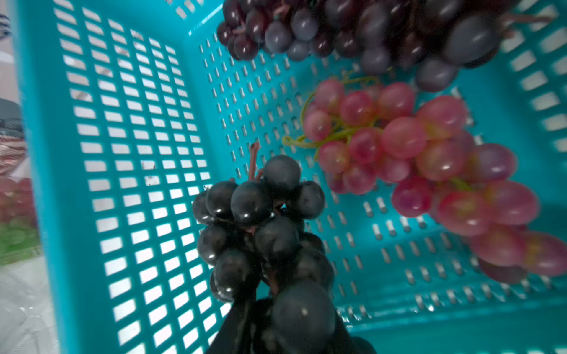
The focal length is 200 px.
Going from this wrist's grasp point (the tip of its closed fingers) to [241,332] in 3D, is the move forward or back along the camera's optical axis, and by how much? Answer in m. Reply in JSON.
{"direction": "back", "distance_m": 0.032}

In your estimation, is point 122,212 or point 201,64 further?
point 201,64

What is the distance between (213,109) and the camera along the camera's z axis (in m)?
0.185

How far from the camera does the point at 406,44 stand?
0.103 metres

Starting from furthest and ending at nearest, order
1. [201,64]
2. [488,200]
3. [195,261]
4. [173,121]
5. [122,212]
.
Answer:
[201,64], [173,121], [195,261], [122,212], [488,200]

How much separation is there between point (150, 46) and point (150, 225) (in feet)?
0.466

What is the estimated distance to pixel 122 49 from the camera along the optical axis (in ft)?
0.485

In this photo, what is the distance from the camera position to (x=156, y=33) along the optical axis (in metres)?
0.176

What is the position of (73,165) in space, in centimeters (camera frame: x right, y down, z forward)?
(-11.1, -0.5, 10.6)

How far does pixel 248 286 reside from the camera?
76 mm

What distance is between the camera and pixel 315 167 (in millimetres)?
152

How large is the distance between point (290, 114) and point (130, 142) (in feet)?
0.371

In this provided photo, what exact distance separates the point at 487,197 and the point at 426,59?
6.7cm

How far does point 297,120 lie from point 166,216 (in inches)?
4.50

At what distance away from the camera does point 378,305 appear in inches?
5.39

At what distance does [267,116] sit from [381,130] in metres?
0.093

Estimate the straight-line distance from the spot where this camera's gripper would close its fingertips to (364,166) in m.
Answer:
0.073

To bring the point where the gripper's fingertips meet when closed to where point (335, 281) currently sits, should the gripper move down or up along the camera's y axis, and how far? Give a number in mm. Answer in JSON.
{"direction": "down", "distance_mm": 23}

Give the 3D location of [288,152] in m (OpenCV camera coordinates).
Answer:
(0.005, -0.017, 0.160)

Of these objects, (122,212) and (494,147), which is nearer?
(494,147)

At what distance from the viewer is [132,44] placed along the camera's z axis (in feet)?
0.508

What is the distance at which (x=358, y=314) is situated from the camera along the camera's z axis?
0.465 ft

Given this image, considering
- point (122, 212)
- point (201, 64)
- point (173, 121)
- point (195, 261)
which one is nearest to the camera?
point (122, 212)

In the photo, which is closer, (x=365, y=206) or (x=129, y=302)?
(x=129, y=302)

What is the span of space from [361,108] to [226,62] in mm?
133

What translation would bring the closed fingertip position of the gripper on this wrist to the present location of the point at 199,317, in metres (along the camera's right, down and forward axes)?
(-0.054, 0.036, 0.034)

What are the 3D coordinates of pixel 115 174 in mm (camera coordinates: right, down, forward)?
(-99, 0, 119)
